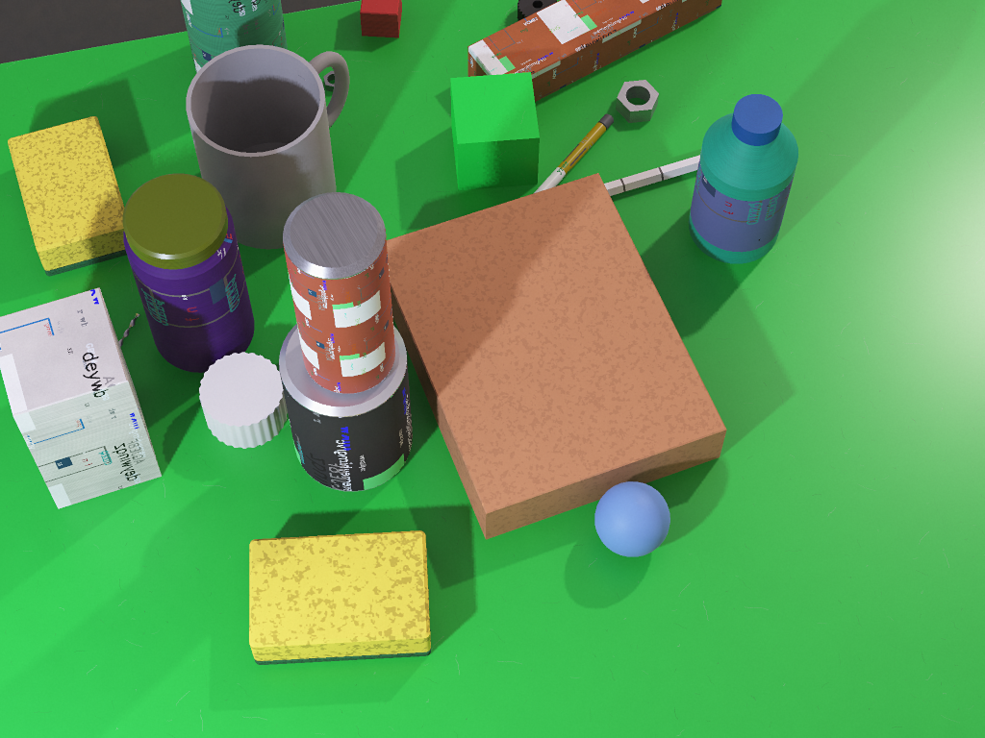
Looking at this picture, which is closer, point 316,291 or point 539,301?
point 316,291

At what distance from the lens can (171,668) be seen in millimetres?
1090

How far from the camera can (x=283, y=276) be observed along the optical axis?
1.220 m

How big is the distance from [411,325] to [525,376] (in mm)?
80

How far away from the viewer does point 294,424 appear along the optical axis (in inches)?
43.12

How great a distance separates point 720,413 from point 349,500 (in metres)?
0.241

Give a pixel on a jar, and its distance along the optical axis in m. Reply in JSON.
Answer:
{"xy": [188, 270], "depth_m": 1.078}

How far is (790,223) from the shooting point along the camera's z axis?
124.3 centimetres

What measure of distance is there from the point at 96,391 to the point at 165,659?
0.562 ft

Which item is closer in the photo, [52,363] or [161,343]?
[52,363]

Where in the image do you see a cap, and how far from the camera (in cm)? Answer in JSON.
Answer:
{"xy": [243, 400], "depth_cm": 114.1}

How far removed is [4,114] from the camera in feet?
4.205

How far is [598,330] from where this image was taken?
1.156 metres

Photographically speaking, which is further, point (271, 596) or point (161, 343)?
point (161, 343)

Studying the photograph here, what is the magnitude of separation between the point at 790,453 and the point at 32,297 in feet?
1.646

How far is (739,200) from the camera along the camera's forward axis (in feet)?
3.812

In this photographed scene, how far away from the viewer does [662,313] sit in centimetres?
116.2

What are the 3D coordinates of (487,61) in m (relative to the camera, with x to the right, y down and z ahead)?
(-0.004, -0.211, 1.263)

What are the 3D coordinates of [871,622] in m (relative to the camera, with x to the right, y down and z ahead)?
(0.227, 0.152, 1.106)
